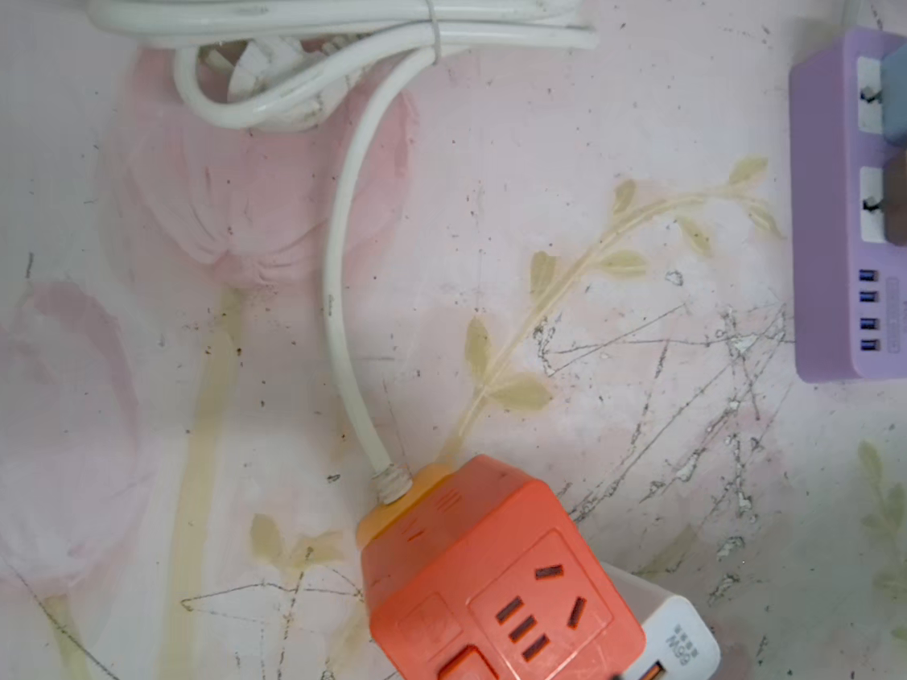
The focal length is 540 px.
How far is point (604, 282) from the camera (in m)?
0.255
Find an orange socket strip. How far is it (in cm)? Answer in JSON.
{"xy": [506, 628], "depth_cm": 14.9}
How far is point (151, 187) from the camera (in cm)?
20.6
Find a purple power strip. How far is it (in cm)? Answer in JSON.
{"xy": [860, 331], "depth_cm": 25.9}
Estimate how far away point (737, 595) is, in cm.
27.4
